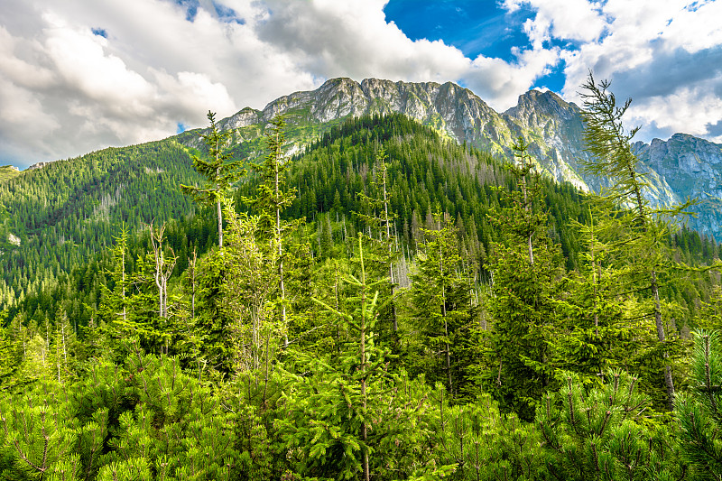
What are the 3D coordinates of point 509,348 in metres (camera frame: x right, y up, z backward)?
(5.63, -4.11, -11.19)

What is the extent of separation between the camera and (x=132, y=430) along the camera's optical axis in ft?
13.2

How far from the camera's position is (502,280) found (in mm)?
11727

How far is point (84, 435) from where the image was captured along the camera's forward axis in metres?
3.80

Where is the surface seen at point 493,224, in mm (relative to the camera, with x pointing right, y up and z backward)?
(6559, 806, -14641)

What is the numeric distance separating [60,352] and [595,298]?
61787 millimetres

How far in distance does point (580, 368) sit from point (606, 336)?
1291mm

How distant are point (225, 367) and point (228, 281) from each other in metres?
4.82

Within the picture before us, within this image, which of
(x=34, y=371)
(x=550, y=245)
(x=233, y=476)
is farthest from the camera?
(x=34, y=371)

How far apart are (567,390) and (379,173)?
1662cm

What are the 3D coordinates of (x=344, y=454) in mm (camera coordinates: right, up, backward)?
(-218, -2790, -3850)

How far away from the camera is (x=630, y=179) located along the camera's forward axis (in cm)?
975

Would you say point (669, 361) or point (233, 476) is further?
point (669, 361)

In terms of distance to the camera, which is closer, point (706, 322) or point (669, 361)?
point (669, 361)

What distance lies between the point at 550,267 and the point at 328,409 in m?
13.6

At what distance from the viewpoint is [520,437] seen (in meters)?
4.56

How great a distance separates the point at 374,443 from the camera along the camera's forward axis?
155 inches

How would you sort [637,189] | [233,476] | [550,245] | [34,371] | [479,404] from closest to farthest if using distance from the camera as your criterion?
1. [233,476]
2. [479,404]
3. [637,189]
4. [550,245]
5. [34,371]

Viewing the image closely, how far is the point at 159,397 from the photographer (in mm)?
5016

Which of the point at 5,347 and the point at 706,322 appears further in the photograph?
the point at 5,347

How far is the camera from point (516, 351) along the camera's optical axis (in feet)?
36.2

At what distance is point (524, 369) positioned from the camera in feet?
36.8

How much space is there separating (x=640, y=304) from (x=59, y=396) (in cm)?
1592
